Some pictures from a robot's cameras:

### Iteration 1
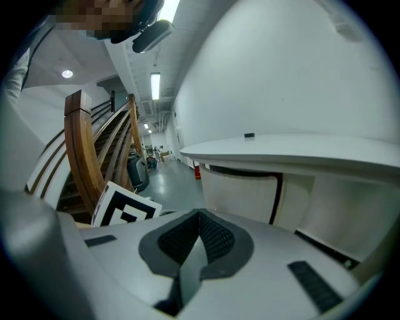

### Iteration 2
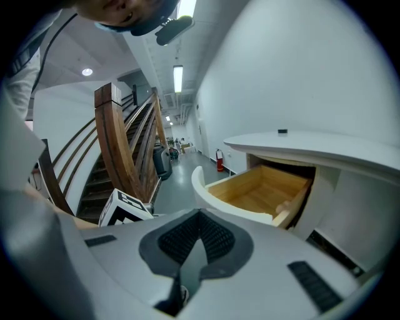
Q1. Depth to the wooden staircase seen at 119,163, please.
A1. 0.54 m.

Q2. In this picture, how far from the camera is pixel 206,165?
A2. 2.45 m.

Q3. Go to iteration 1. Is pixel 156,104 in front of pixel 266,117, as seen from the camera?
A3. No.

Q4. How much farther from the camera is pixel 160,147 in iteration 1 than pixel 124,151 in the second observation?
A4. 3.84 m.

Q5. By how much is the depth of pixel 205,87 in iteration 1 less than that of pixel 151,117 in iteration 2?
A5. 0.58 m.

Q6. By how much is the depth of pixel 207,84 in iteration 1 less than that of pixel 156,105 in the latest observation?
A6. 1.10 m.

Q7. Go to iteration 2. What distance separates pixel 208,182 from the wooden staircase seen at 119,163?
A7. 1.33 m.

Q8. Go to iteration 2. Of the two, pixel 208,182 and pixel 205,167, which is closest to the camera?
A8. Pixel 208,182.

